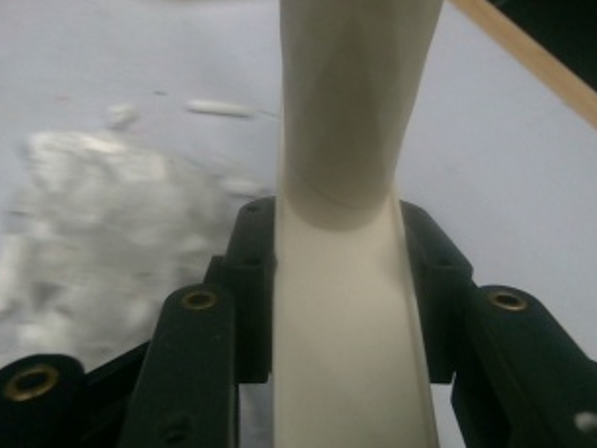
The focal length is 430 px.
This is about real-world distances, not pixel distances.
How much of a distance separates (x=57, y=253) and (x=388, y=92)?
130 mm

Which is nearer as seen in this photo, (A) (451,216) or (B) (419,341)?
(B) (419,341)

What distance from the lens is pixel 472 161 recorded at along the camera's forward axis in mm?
248

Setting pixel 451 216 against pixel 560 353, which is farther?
pixel 451 216

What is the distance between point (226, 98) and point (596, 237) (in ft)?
0.725

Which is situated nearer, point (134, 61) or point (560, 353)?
point (560, 353)

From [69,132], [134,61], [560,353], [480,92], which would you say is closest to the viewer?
[560,353]

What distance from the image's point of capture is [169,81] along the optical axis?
21.3cm

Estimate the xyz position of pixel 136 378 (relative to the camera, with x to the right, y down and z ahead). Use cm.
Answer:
(-2.7, 2.6, 7.0)

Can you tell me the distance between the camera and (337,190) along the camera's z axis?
9.3 cm

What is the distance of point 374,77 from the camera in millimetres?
73

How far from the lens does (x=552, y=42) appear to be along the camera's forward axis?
150.1cm

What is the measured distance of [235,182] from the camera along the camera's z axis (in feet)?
0.625

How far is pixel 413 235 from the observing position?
0.303 feet

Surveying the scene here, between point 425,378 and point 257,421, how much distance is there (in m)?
0.085

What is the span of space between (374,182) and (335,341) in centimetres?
3.5

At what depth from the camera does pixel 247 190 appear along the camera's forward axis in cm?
19.0

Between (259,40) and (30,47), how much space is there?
12.0 cm

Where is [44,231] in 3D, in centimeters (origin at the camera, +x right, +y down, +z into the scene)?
(-9.2, 0.3, 15.2)

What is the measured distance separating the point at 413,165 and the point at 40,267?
7.15 inches

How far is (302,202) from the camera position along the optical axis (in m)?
0.097

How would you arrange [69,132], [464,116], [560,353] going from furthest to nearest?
[464,116] > [69,132] > [560,353]

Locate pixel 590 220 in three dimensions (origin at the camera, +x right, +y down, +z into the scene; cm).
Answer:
(17.2, -0.2, 25.0)
